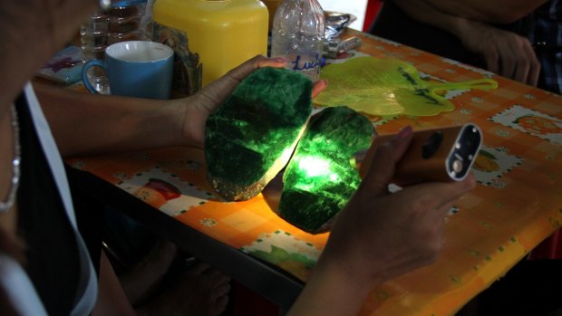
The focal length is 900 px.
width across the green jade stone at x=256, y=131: 8.8 cm
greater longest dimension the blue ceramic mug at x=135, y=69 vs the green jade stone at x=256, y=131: the green jade stone
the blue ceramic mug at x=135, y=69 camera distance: 106.1 cm
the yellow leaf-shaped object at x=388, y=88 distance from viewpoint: 121.2 cm
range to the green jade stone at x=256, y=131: 92.4 cm
